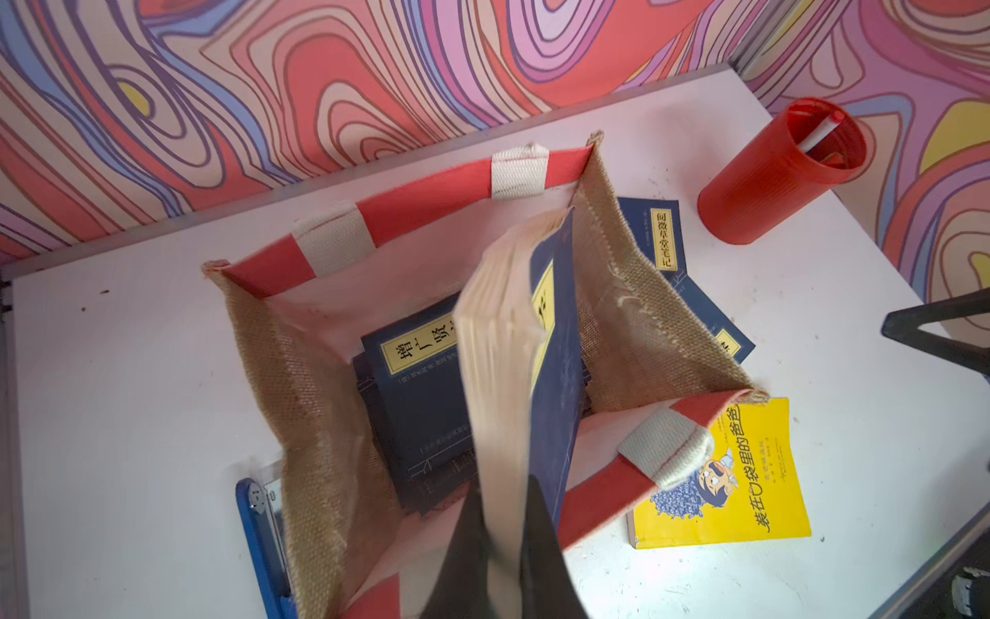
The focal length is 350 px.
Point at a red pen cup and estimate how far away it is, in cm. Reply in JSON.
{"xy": [775, 177], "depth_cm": 42.4}
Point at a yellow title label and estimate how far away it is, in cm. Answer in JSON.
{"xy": [665, 246], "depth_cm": 50.2}
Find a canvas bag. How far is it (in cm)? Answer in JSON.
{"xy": [373, 261], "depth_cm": 23.2}
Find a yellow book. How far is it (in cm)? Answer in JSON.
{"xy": [737, 501], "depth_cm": 38.9}
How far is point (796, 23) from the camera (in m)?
0.605
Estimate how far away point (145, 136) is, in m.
0.367
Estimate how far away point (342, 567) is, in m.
0.164
